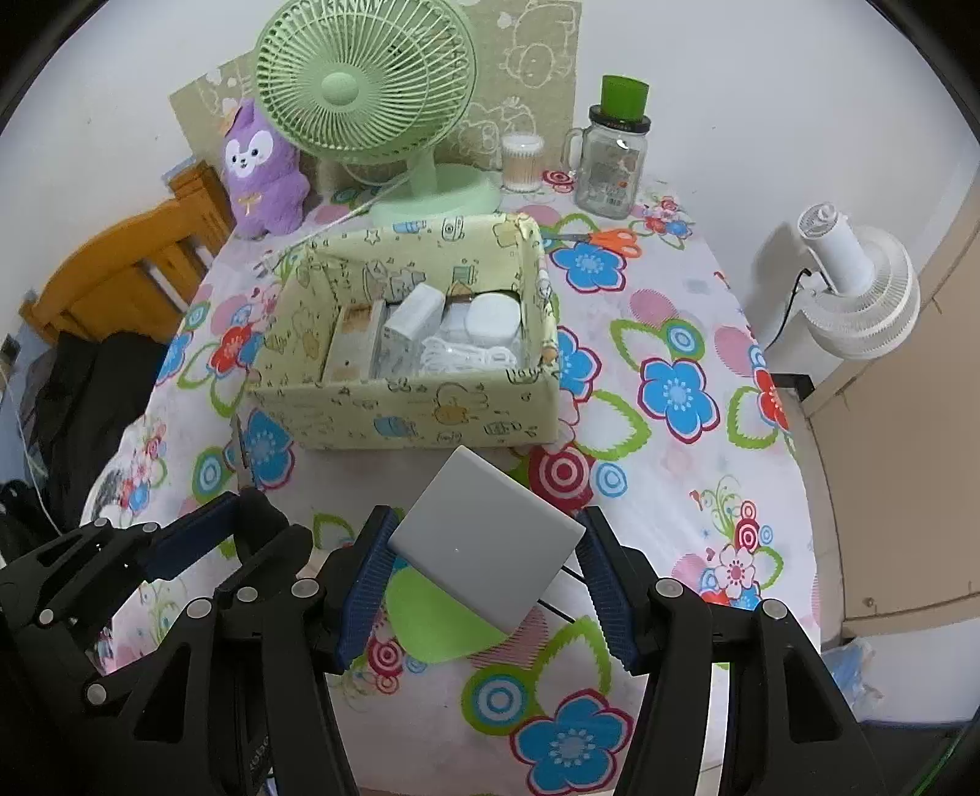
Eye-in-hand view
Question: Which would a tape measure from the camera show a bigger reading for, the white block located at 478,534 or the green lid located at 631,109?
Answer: the green lid

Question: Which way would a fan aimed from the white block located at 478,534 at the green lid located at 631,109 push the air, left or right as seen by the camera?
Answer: right

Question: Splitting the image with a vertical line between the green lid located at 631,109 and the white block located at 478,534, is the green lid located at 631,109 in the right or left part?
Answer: right

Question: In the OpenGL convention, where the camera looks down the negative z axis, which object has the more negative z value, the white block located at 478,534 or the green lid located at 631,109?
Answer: the green lid

